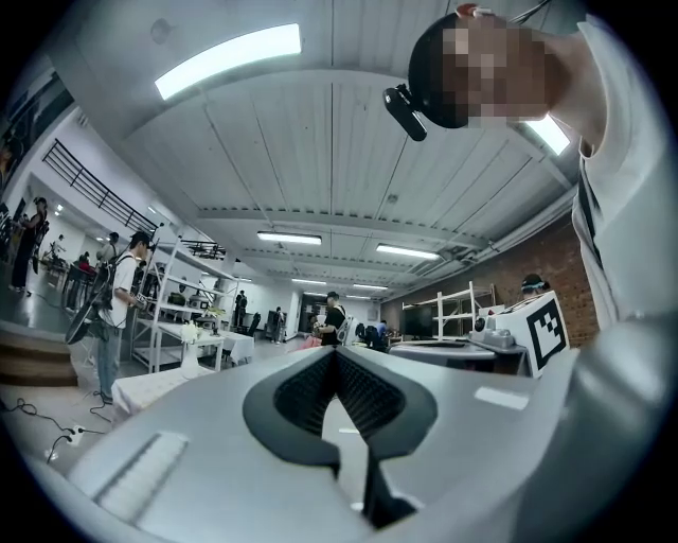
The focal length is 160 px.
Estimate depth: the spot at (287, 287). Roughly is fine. 514 cm
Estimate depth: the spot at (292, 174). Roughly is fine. 187 cm
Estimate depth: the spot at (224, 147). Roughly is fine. 141 cm
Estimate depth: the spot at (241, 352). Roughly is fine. 248 cm
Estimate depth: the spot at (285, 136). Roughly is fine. 136 cm
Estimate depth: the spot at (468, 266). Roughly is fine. 323 cm
